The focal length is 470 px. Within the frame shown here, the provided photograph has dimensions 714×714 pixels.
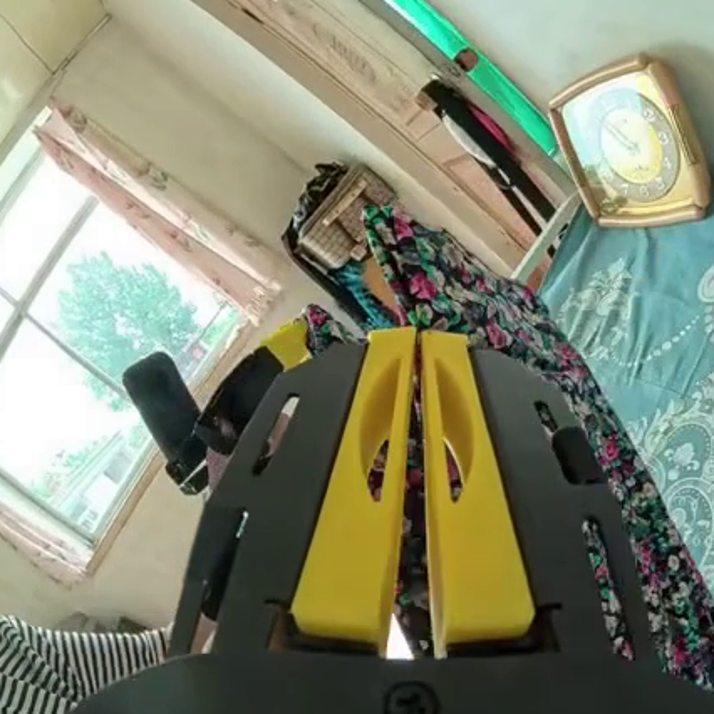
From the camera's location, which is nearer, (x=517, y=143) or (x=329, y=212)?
(x=517, y=143)

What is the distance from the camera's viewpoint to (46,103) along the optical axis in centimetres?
244.7

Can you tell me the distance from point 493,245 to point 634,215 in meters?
1.085

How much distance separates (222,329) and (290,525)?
10.203ft

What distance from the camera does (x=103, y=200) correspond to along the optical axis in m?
2.650

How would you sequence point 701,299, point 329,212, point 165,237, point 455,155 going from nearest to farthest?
1. point 701,299
2. point 455,155
3. point 329,212
4. point 165,237

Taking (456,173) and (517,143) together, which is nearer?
(517,143)

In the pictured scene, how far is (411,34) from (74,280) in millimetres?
2781

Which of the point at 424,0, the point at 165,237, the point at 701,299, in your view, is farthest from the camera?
the point at 165,237

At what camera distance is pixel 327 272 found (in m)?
2.360

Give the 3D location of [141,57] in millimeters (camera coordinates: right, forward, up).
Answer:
(-1455, 2546, 1907)

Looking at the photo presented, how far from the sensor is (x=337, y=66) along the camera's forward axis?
1.553 m

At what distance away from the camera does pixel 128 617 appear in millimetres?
3070

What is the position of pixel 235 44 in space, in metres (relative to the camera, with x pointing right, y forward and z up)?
(-0.593, 1.853, 1.413)

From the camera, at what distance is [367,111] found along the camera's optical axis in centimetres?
180.5

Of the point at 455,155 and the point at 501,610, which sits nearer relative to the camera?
the point at 501,610

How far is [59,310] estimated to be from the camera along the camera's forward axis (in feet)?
9.404

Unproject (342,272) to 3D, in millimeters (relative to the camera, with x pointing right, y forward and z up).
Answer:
(-74, 2297, 414)

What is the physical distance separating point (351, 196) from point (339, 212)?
0.298 feet

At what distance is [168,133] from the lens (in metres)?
2.643

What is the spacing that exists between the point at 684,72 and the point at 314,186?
175.9 centimetres

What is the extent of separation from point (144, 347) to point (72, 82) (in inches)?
72.21

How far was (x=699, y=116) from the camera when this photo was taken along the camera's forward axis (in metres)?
0.676
